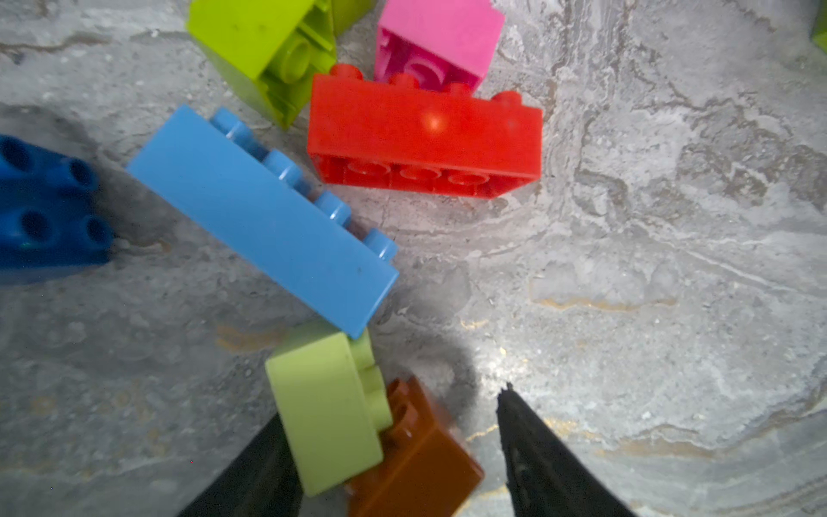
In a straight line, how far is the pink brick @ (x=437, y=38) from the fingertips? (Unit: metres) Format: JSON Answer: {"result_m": 0.104}
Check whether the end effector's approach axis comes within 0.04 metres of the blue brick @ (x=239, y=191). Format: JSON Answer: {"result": false}
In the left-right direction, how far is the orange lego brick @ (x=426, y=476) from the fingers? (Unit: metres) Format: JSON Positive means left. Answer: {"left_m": -0.005}
